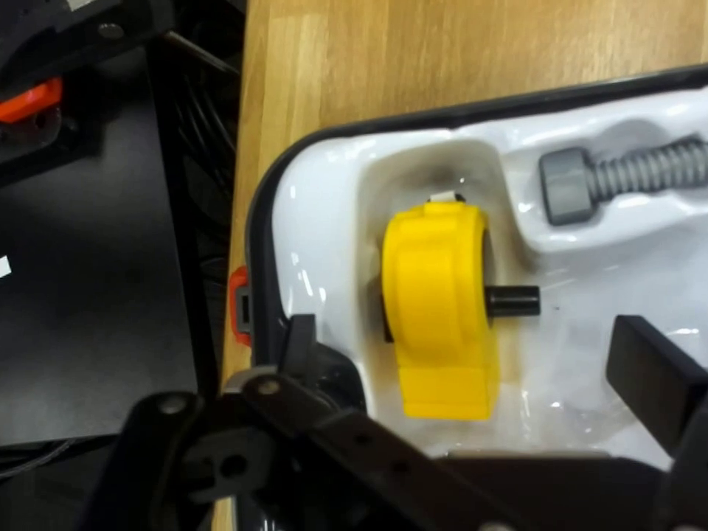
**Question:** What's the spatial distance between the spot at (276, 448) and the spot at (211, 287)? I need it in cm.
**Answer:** 14.3 cm

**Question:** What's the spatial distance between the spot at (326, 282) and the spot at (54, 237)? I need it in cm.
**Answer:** 16.9 cm

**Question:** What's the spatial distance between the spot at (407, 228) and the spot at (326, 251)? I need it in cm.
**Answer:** 2.6 cm

